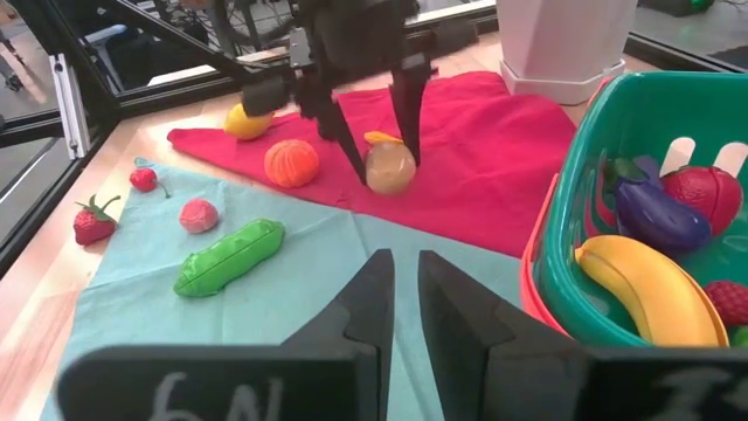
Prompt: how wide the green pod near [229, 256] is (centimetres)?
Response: About 3.2 cm

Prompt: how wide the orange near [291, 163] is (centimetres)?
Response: About 5.3 cm

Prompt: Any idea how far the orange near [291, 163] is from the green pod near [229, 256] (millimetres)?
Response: About 115 mm

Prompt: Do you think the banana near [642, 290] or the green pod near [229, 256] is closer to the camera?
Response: The banana

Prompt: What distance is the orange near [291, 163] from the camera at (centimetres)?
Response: About 36.2 cm

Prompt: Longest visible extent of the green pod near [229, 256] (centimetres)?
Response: About 9.1 cm

